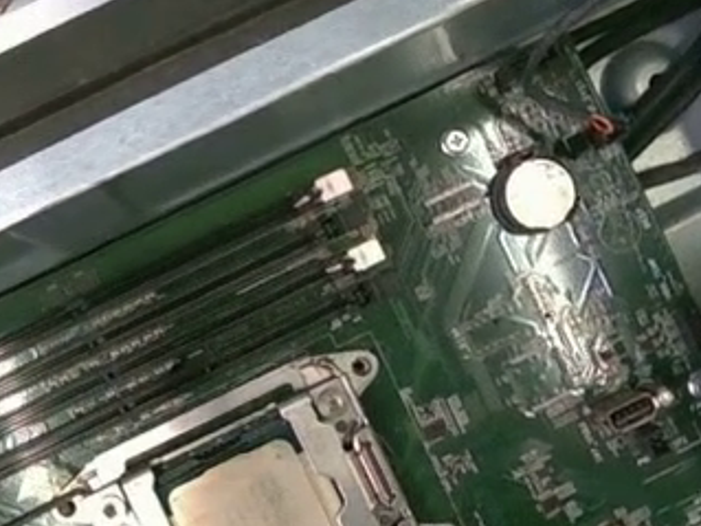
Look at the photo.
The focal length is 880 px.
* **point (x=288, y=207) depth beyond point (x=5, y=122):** 0.152 m.
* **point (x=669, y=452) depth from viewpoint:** 0.260 m.
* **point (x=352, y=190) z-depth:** 0.253 m.
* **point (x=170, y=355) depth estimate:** 0.243 m.
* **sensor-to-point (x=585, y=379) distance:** 0.264 m.
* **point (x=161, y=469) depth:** 0.240 m.
